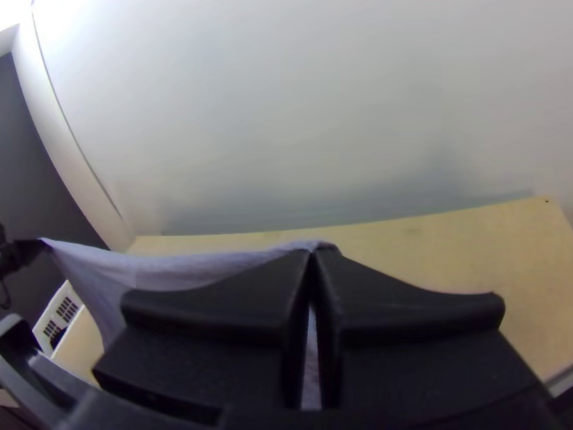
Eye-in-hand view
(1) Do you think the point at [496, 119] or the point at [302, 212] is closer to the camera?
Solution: point at [496, 119]
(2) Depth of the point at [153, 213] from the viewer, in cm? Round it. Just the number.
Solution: 101
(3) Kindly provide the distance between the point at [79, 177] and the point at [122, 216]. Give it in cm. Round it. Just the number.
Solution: 34
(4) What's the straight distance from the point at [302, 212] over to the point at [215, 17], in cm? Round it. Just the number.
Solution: 54
